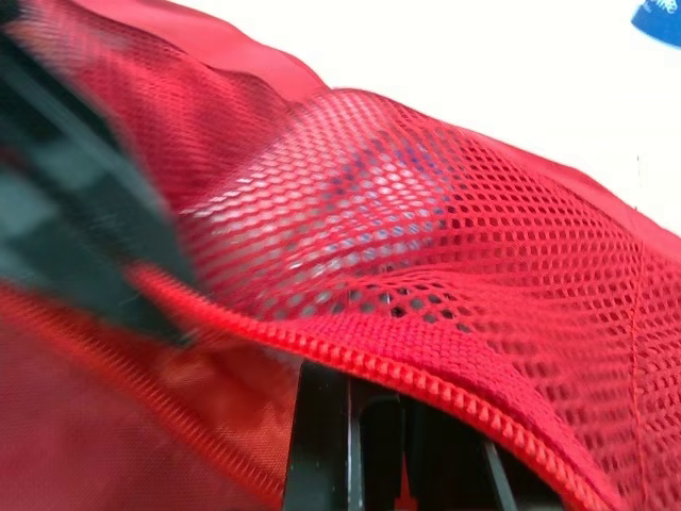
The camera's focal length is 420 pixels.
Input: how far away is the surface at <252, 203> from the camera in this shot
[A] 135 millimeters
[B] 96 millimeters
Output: B
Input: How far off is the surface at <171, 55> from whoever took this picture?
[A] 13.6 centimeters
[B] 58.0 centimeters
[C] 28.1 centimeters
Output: A
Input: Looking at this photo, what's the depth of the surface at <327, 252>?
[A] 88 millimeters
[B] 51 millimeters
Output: A
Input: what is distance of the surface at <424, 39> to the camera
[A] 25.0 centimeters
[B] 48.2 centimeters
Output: A
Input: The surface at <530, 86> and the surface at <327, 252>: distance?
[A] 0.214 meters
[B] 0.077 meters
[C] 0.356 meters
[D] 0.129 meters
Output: A
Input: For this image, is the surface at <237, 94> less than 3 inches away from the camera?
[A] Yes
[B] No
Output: B
